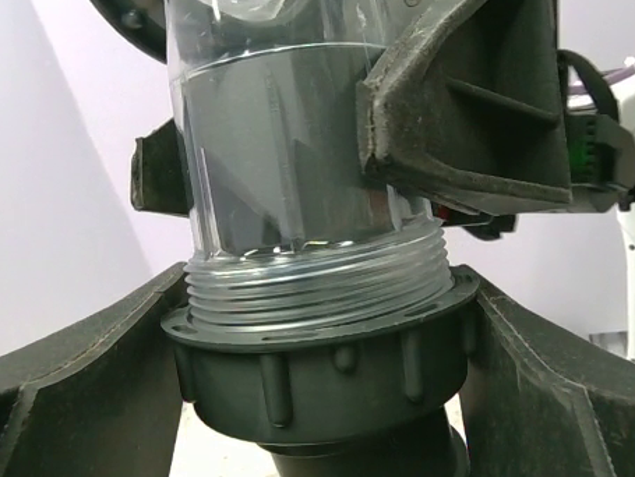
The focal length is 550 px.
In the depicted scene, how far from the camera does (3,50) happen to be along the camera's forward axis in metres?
0.819

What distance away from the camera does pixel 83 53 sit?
887 millimetres

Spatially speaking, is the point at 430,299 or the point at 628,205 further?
the point at 628,205

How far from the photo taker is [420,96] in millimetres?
98

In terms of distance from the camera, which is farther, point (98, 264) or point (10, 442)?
point (98, 264)

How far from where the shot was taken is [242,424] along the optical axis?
102 mm

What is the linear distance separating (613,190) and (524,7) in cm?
16.5

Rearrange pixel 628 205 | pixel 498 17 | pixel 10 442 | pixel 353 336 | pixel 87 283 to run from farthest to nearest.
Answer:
pixel 87 283, pixel 628 205, pixel 498 17, pixel 353 336, pixel 10 442

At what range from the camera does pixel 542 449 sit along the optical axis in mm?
82

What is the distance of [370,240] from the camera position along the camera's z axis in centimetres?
10.3

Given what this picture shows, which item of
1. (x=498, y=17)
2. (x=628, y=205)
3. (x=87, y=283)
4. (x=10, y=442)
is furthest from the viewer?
(x=87, y=283)

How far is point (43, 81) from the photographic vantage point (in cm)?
87.7

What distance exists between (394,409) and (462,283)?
0.121 ft

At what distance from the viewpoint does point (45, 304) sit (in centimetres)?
83.9

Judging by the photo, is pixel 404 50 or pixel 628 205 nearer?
pixel 404 50

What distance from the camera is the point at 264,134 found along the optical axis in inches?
3.98

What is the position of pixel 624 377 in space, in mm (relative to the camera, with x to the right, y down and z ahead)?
(43, 19, 74)

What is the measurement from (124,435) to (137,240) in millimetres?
971

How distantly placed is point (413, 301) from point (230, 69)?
2.21 inches

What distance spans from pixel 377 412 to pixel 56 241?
0.874 m

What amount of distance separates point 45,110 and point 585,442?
959mm

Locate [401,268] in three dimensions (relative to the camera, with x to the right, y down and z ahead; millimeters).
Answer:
(16, 6, 104)

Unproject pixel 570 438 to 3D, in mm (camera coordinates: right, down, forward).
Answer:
(33, 26, 71)
